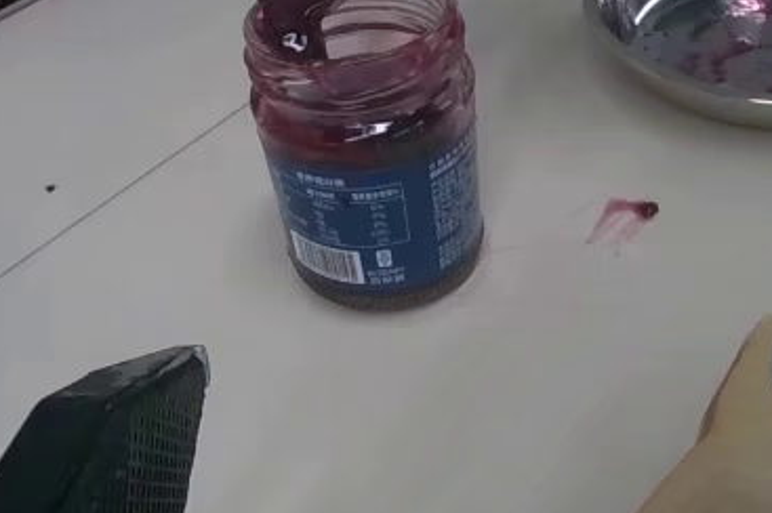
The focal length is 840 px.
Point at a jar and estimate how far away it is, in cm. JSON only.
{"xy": [367, 127], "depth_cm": 20.1}
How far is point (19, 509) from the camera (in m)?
0.064
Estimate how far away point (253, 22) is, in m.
0.198
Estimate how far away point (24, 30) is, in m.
0.390
